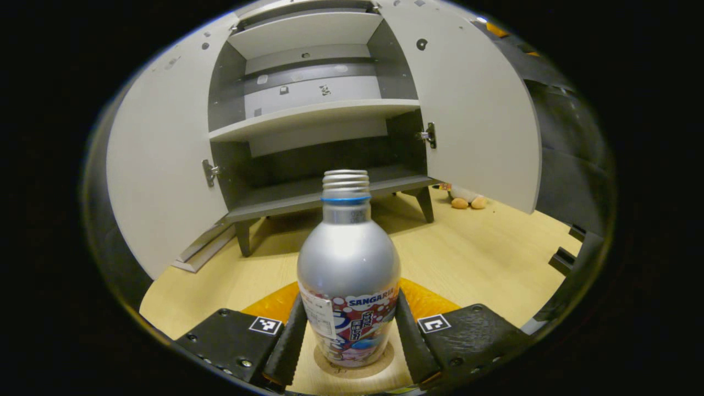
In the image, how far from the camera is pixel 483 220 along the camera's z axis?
1.125ft

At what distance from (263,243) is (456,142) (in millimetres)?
486

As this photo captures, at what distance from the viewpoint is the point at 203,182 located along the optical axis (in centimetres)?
22.4

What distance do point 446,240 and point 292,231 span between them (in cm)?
37.1

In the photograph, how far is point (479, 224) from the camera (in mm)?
336

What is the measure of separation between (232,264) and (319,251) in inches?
14.55

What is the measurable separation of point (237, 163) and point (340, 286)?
17.73 inches

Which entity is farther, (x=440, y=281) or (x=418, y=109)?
(x=418, y=109)

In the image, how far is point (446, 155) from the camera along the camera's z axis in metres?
0.273

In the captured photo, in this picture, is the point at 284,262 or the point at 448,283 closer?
the point at 448,283

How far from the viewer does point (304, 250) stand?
0.309ft

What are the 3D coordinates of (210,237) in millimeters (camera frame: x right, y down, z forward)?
(-391, 116, 359)

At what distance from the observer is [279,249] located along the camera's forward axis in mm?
365

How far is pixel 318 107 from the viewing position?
26.5 cm

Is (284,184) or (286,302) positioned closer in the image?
(286,302)

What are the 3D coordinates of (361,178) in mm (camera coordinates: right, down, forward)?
(5, -14, 95)

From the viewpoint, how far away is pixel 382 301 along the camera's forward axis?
0.269ft

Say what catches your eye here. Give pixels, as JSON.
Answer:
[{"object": "round coaster", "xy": [355, 366]}]
